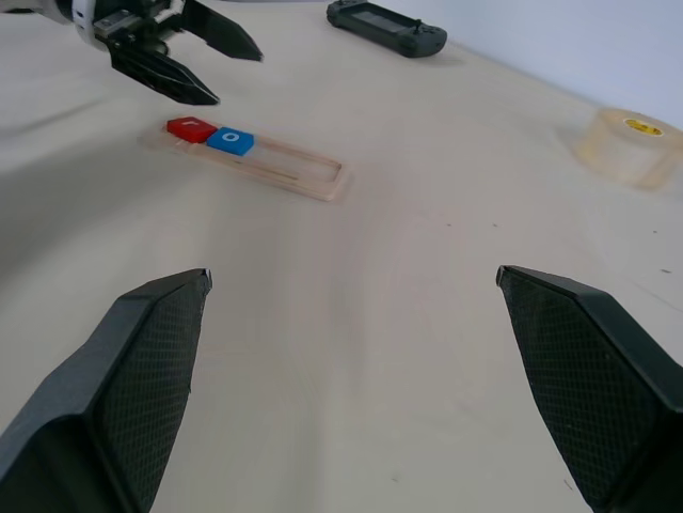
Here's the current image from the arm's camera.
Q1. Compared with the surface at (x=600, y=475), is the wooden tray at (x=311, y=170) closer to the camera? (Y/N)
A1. N

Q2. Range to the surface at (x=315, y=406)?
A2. 21.5 cm

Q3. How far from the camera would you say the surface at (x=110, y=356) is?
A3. 6.2 cm

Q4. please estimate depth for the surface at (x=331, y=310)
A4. 26.0 cm

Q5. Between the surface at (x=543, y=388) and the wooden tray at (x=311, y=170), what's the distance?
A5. 30.6 cm

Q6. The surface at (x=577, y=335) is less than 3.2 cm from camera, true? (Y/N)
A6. N

